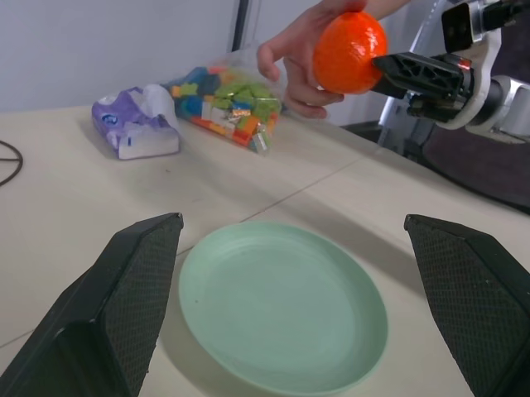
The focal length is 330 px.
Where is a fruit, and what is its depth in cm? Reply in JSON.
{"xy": [352, 40], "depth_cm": 28.8}
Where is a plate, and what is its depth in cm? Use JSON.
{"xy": [282, 308], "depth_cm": 30.3}
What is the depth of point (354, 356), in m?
0.27
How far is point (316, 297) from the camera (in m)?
0.32
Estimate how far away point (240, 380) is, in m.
0.22
